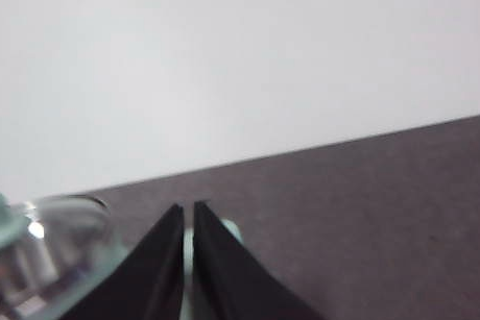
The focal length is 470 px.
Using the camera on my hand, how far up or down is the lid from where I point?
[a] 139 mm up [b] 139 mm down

b

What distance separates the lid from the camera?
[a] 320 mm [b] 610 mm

a

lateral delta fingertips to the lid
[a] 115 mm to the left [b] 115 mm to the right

a

